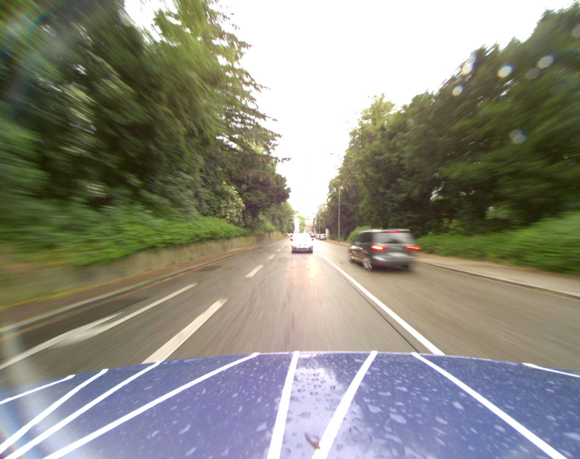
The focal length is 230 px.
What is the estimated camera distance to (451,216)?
52.4ft

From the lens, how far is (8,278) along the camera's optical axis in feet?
16.7

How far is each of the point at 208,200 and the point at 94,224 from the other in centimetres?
1204

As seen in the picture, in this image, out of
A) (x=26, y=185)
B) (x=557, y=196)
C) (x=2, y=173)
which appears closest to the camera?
(x=2, y=173)

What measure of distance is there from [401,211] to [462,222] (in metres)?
5.86

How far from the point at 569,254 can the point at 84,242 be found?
14.4m

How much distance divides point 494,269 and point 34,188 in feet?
47.0

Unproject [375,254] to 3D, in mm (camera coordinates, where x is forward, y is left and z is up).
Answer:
(7906, -2994, -889)

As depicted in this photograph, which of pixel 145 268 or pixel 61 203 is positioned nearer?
pixel 61 203

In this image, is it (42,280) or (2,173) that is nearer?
(2,173)

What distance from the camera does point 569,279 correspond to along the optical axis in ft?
21.4

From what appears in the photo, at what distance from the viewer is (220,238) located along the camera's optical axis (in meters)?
18.7

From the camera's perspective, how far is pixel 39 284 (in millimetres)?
5658

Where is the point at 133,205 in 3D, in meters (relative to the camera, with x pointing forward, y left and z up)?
(11.58, 7.67, 1.17)

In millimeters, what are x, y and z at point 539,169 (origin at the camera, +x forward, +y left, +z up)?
(7631, -8552, 2022)

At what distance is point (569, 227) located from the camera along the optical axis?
6.76 metres

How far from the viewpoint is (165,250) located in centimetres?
1082

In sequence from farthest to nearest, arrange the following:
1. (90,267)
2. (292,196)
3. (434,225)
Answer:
(292,196) → (434,225) → (90,267)

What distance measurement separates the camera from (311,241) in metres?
19.4

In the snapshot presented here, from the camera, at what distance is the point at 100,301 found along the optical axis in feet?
19.5

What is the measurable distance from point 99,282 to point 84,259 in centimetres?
87

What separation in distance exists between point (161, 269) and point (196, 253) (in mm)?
3578
